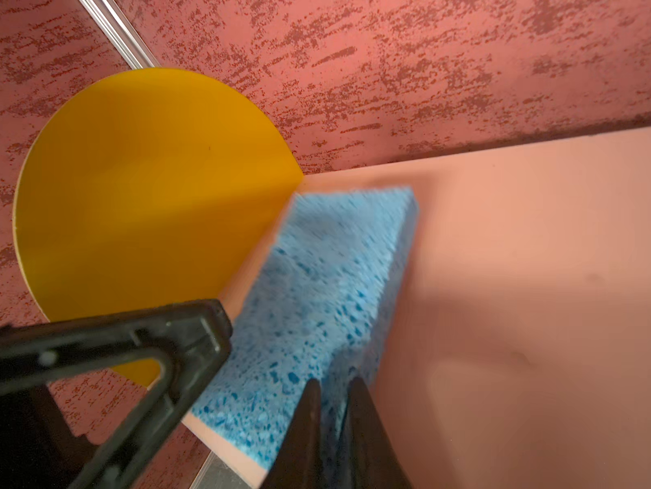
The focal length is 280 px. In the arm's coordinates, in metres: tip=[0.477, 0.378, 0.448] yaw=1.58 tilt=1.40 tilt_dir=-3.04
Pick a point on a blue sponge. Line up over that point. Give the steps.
Blue sponge: pixel (314, 320)
Going straight down, the gripper lands at: (330, 398)
Error right in the picture ≈ -0.008 m
Error up in the picture ≈ 0.032 m
Picture right, in the arm's axes = (cos(yaw), sin(yaw)) = (cos(1.58), sin(1.58)) = (-0.009, 1.000)
Picture up, in the arm's axes = (-sin(yaw), cos(yaw)) = (-1.000, -0.009)
Move = error right * picture right + error up * picture up = -0.008 * (-0.009, 1.000) + 0.032 * (-1.000, -0.009) = (-0.032, -0.008) m
New position = tip + move = (0.477, 0.378) + (-0.032, -0.008) = (0.445, 0.370) m
Length of the move = sqrt((-0.032)^2 + (-0.008)^2) = 0.033 m
Already lined up (within 0.02 m)? 0.033 >= 0.02, so no
